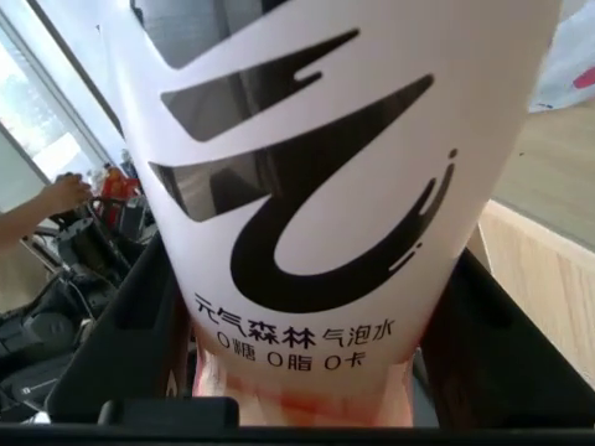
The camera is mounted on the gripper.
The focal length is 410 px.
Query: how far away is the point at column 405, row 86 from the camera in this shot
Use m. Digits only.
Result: 0.051
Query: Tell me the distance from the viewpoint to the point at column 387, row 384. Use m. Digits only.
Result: 0.092
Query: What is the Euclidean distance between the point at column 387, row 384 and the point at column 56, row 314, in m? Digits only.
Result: 0.528
